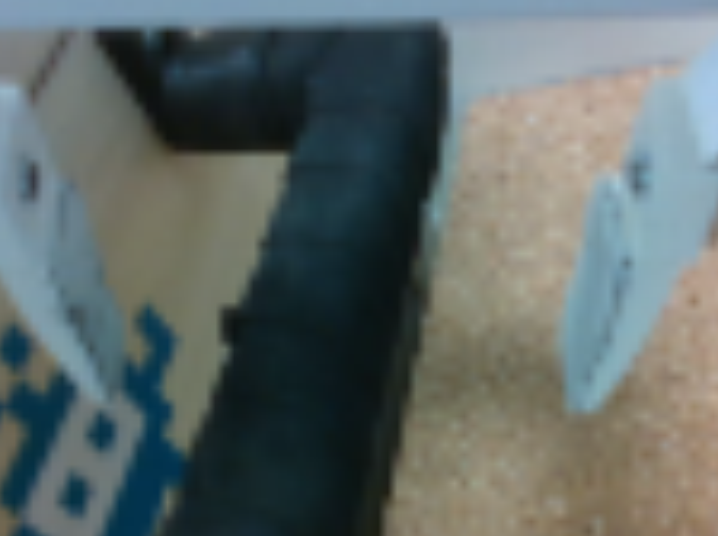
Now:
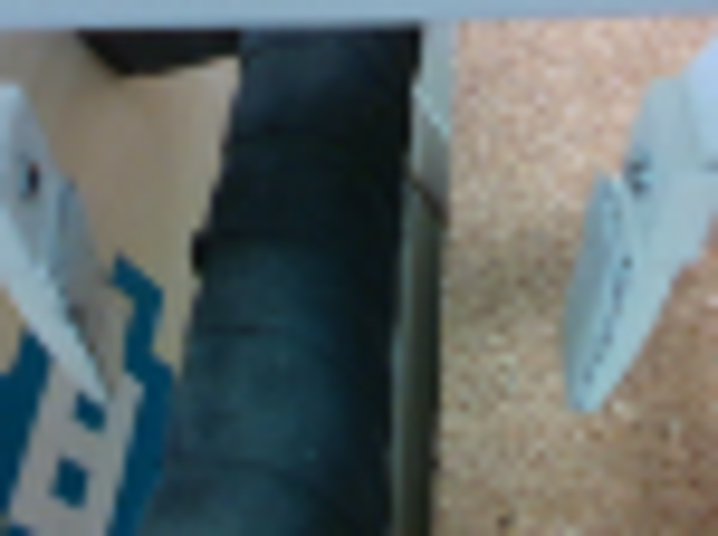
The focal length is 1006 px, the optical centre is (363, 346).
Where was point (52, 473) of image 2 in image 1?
[62, 486]
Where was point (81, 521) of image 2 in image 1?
[79, 530]
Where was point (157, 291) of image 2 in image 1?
[174, 338]
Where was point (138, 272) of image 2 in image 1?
[161, 322]
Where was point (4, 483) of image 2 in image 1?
[23, 489]
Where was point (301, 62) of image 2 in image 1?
[339, 187]
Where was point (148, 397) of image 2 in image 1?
[150, 430]
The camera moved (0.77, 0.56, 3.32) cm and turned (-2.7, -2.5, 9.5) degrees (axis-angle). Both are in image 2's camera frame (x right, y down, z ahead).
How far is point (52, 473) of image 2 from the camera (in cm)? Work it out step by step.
Match in image 1: (62, 486)
Lens distortion: small
Corrected for the turn = (62, 486) rotated by (2.7, 2.5, -9.5) degrees = (134, 480)
Parallax in x = 134 - 52 = 82 px
Pixels from centre = 134 - 363 = -229 px
Depth = (focal length * move right - pixels from centre * move ahead) / parallax = (1006 * 0.77 - (-229) * 3.32) / 82 = (774.62 - (-760.28)) / 82 = 1534.9 / 82 = 18.7 cm
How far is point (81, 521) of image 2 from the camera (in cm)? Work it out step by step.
Match in image 1: (79, 530)
Lens distortion: small
Corrected for the turn = (79, 530) rotated by (2.7, 2.5, -9.5) degrees = (157, 520)
Parallax in x = 157 - 81 = 76 px
Pixels from centre = 157 - 363 = -206 px
Depth = (focal length * move right - pixels from centre * move ahead) / parallax = (1006 * 0.77 - (-206) * 3.32) / 76 = (774.62 - (-683.92)) / 76 = 1458.54 / 76 = 19.2 cm
